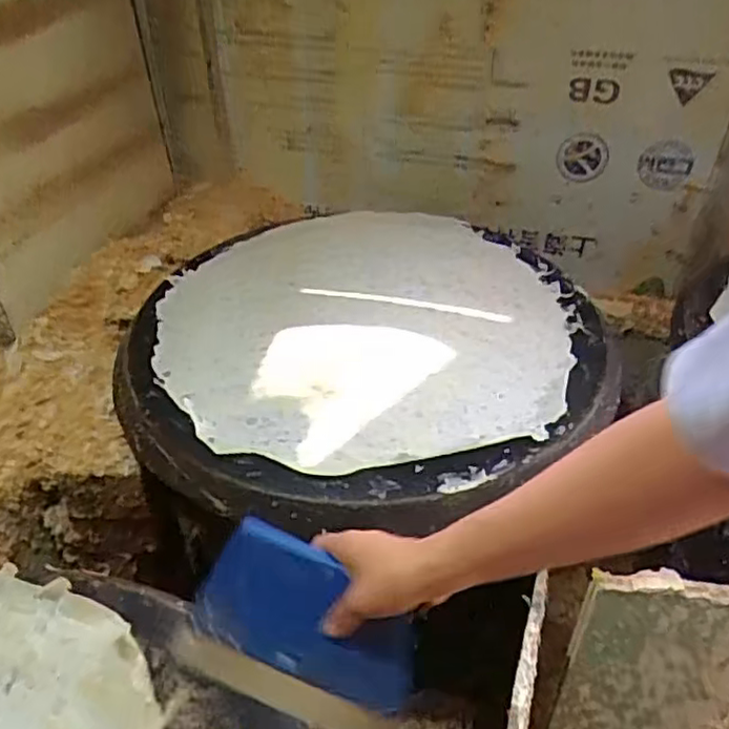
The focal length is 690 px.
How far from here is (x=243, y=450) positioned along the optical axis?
0.71m

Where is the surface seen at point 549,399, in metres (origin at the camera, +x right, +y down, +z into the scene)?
(0.206, 0.039, 0.768)

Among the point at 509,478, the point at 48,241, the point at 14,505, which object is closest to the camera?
the point at 509,478

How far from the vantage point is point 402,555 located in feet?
1.56

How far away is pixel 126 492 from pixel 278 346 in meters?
0.26

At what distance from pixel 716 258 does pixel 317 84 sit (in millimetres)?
806

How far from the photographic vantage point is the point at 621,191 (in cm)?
125.6

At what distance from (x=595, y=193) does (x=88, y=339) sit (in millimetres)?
892

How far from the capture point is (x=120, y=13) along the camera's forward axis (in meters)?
1.10

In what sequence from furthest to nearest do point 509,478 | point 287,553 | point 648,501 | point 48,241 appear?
1. point 48,241
2. point 509,478
3. point 287,553
4. point 648,501

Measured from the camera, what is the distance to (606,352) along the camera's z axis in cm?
83.2

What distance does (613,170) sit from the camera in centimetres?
125.8

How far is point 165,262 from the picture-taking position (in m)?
1.15

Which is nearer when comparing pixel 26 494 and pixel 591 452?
pixel 591 452

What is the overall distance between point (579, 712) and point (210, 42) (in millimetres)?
1086

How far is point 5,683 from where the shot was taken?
53.9 centimetres

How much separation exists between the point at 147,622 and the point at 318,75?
0.82 meters

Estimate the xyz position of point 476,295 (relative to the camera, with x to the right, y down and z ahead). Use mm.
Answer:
(145, -89, 895)

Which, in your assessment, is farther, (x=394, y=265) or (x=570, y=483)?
(x=394, y=265)

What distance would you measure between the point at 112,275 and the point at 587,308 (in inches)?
28.39

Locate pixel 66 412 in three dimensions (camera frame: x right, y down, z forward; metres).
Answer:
(-0.393, 0.063, 0.912)

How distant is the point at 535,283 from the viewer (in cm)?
94.8

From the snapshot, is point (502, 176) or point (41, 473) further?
point (502, 176)
